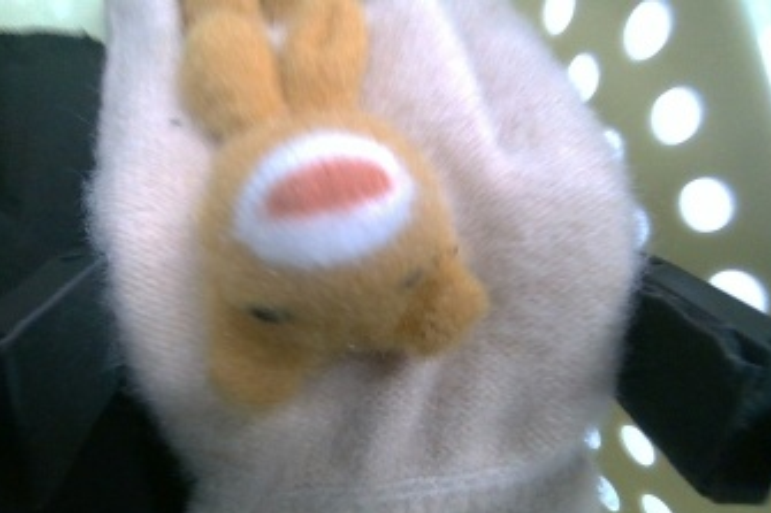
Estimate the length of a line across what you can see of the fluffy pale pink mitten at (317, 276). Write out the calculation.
Physical span ≈ 8.3 cm
Opposite edges: (111, 276), (636, 276)
Apparent span = 636 − 111 = 525 px
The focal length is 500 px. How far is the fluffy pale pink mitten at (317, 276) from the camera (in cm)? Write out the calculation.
Distance from the camera = focal length × physical span / apparent span = 500 × 8.3 / 525 = 7.9 cm
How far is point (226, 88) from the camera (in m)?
0.082
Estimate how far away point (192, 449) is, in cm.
8.1
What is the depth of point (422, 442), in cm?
7.5
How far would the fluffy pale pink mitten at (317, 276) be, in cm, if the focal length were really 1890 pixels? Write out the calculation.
Distance from the camera = focal length × physical span / apparent span = 1890 × 8.3 / 525 = 29.9 cm
